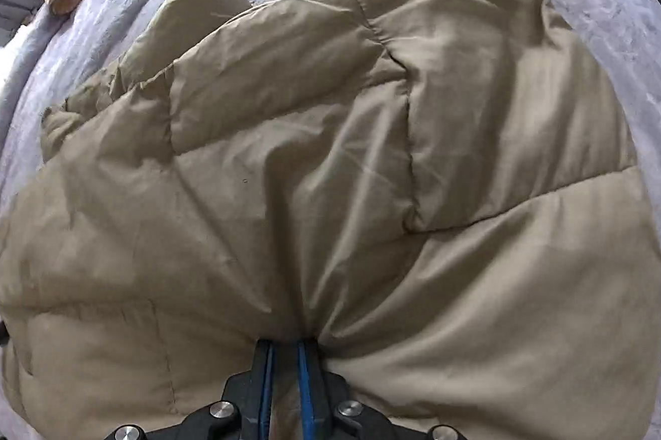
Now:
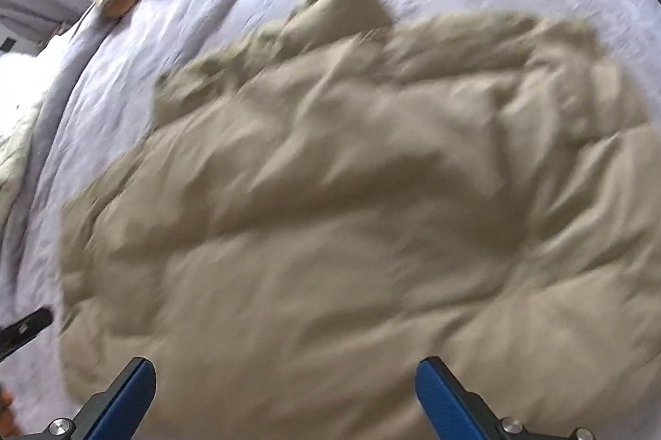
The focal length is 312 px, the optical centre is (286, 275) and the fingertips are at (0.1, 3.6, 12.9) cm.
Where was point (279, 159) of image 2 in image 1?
[63, 255]
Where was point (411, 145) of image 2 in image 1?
[157, 257]
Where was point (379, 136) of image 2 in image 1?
[129, 242]
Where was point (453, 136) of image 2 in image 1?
[210, 239]
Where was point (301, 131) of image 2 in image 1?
[79, 223]
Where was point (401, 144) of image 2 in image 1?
[147, 254]
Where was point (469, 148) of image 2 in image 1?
[229, 255]
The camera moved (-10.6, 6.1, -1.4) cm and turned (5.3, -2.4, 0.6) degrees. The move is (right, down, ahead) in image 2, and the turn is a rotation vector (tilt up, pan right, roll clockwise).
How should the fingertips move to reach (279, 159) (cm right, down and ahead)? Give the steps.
In image 1: (63, 255)
Lens distortion: too large to triangulate
Depth ≈ 15.2 cm
Right of the camera ≈ -0.4 cm
Down from the camera ≈ -6.0 cm
From the fingertips = (right, down, depth) − fingertips = (-0.4, -6.0, 15.2) − (0.1, 3.6, 12.9) = (-0.5, -9.6, 2.3) cm
Between the fingers? no
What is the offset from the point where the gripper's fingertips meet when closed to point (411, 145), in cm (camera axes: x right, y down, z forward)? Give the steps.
In image 1: (157, 257)
Lens distortion: too large to triangulate
Depth ≈ 12.6 cm
Right of the camera ≈ 5.8 cm
Down from the camera ≈ -6.0 cm
From the fingertips = (right, down, depth) − fingertips = (5.8, -6.0, 12.6) − (0.1, 3.6, 12.9) = (5.7, -9.6, -0.3) cm
Between the fingers? no
